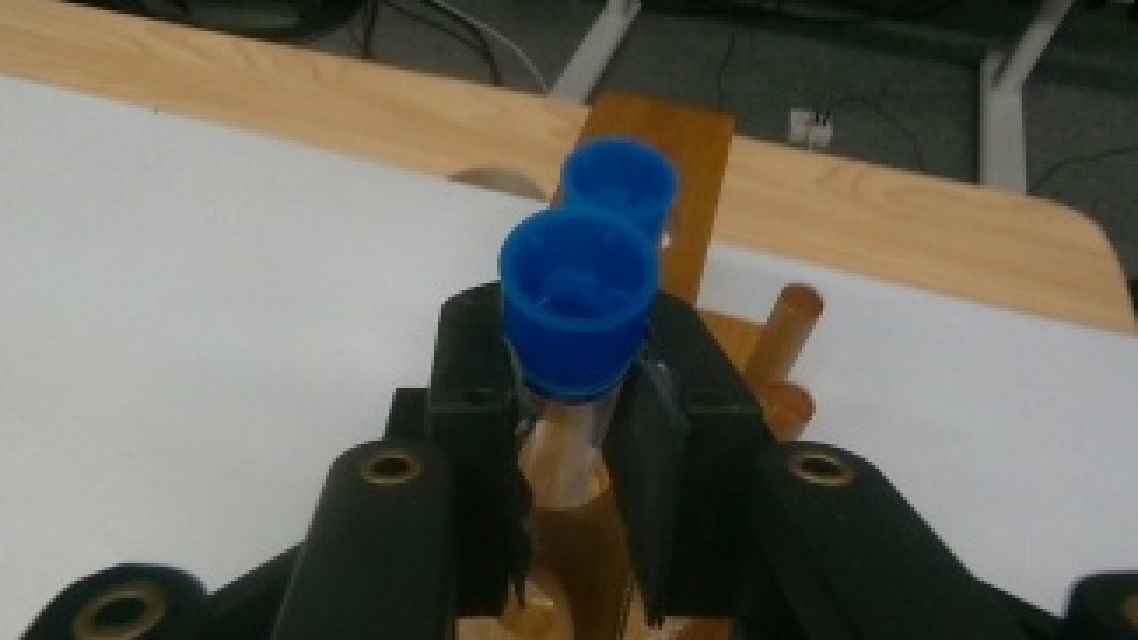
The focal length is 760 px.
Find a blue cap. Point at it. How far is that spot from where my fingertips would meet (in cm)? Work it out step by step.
Where the fingertips would meet: pixel (545, 354), depth ≈ 11.2 cm
Blue cap: pixel (618, 180), depth ≈ 9.7 cm
Ahead = object depth − fingertip depth = 9.7 − 11.2 = -1.5 cm
Right of the fingertips ≈ 0.8 cm
Down from the fingertips ≈ -2.3 cm
Total distance = √(ahead² + right² + down²) = √((-1.5)² + 0.8² + (-2.3)²) = 2.9 cm
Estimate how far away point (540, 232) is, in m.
0.074
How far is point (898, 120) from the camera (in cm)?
141.5
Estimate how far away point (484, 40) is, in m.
1.608
